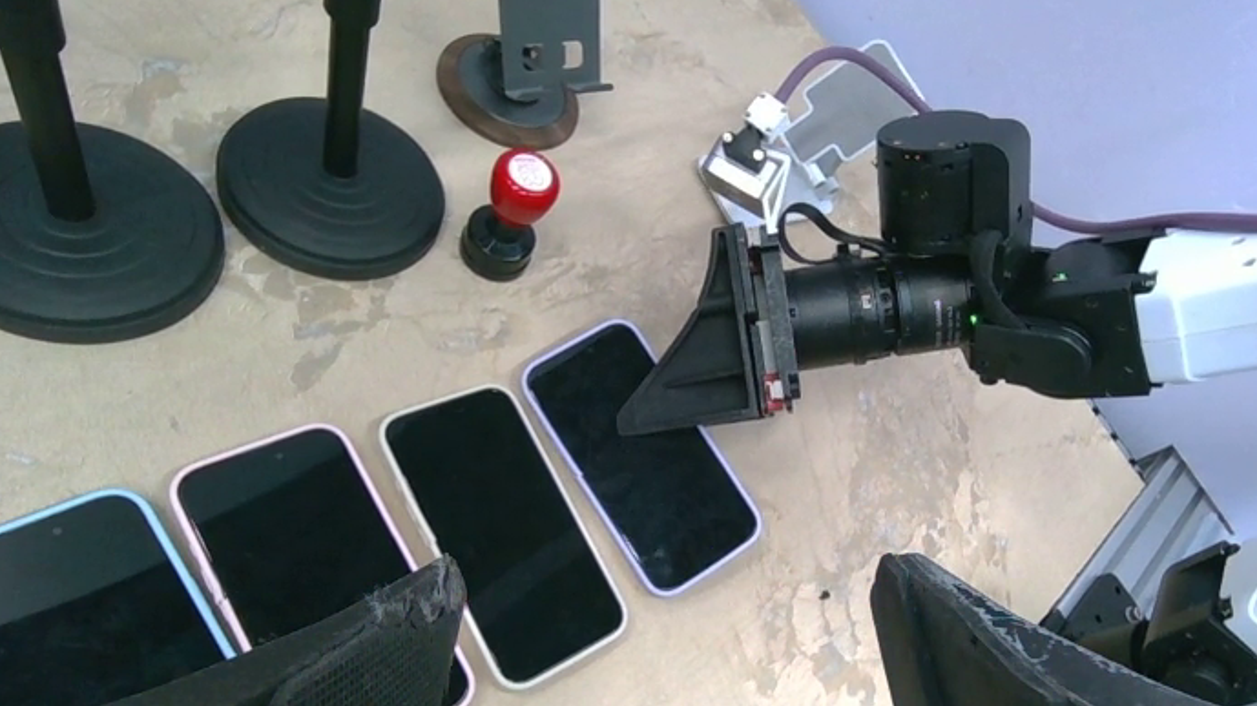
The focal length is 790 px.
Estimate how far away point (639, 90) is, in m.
0.586
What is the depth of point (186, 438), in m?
0.348
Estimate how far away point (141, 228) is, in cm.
35.6
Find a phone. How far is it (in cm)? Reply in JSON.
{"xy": [657, 478], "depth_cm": 45.0}
